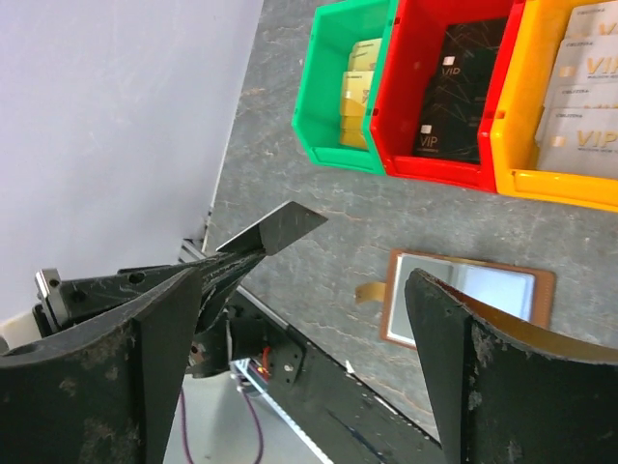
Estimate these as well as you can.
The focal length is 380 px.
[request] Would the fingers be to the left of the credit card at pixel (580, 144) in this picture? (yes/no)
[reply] yes
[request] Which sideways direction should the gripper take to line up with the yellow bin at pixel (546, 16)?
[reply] right
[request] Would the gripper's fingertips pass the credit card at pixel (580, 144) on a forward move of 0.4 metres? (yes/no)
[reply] yes
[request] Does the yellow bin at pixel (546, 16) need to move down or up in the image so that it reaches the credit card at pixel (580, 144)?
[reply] down
